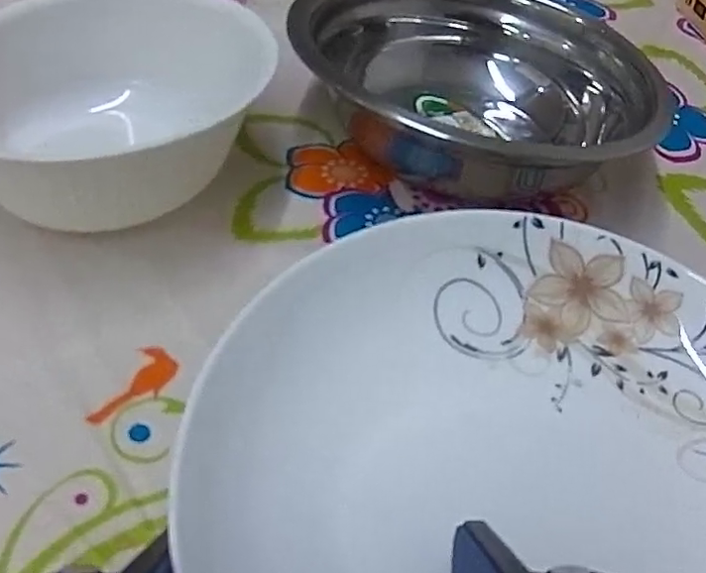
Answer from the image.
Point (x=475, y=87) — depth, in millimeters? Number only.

297

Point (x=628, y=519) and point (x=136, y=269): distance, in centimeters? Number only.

15.7

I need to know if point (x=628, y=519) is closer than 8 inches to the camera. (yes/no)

Yes.

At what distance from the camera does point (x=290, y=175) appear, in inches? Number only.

10.3

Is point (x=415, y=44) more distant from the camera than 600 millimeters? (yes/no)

No.

